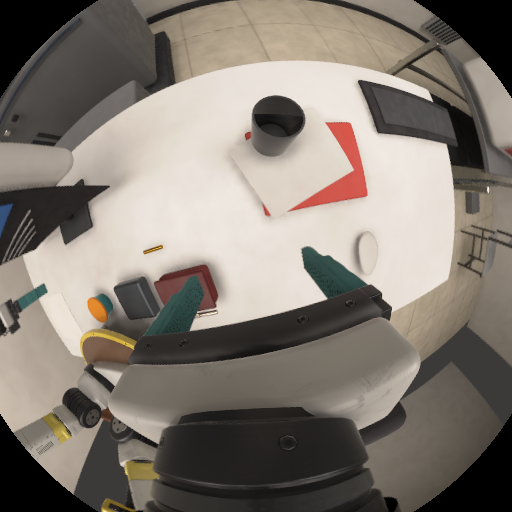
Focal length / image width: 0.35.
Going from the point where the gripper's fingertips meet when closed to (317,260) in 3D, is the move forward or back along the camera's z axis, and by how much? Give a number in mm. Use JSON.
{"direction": "back", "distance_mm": 45}

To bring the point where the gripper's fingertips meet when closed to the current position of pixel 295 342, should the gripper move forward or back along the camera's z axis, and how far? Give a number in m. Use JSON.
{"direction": "back", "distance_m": 0.130}

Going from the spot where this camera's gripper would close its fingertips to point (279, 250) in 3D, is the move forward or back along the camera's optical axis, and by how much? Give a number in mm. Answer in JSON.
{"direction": "forward", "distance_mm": 288}

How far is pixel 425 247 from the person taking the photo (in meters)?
0.490

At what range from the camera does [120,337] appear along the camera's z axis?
14.91 inches

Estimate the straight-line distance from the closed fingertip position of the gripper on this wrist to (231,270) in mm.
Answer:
307

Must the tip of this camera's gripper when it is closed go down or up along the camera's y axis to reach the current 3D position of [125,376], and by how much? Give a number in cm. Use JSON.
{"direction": "down", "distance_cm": 3.1}

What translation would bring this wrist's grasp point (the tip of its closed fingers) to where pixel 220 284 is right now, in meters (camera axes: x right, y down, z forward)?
(-0.094, 0.063, 0.311)

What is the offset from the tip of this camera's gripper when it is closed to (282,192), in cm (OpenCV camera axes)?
(6.8, -16.7, 22.4)

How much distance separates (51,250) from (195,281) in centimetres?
89.6

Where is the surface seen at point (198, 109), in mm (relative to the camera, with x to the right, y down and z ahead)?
(-151, -385, 350)

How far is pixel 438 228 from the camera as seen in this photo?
468 mm

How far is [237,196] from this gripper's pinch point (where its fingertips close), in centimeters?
29.5

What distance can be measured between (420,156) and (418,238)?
30.7 cm

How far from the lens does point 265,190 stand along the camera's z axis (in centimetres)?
40.6

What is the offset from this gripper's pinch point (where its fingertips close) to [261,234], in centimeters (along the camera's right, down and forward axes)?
(1.9, -7.2, 27.4)

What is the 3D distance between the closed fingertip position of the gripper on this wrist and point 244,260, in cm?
29.4

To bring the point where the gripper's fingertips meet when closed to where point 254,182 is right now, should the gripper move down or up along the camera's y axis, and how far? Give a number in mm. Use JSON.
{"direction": "up", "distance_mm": 189}

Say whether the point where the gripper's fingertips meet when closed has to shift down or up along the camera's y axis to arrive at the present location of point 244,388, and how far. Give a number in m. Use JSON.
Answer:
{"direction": "down", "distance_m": 0.020}

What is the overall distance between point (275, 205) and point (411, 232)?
50.6 cm
